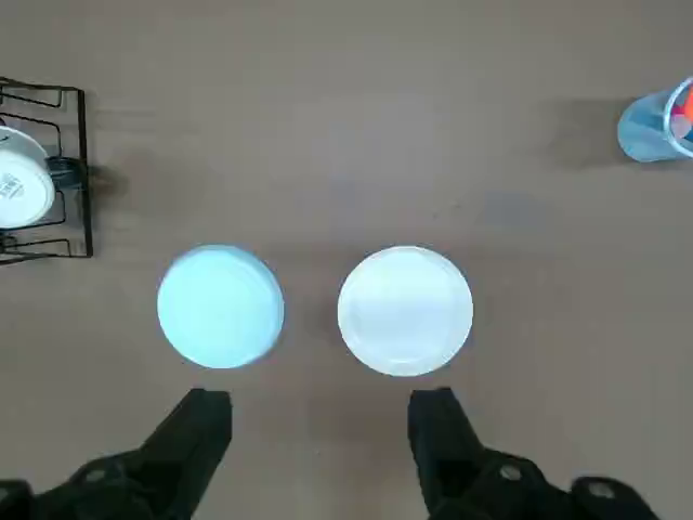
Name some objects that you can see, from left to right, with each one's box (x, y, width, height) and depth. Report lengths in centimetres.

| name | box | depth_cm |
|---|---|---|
| black wire rack | [0, 77, 93, 188] | 59.1 |
| white mug | [0, 126, 55, 103] | 44.8 |
| light blue cup | [157, 245, 127, 123] | 57.1 |
| white plate | [338, 246, 135, 130] | 58.9 |
| light blue cup | [618, 77, 75, 85] | 50.0 |

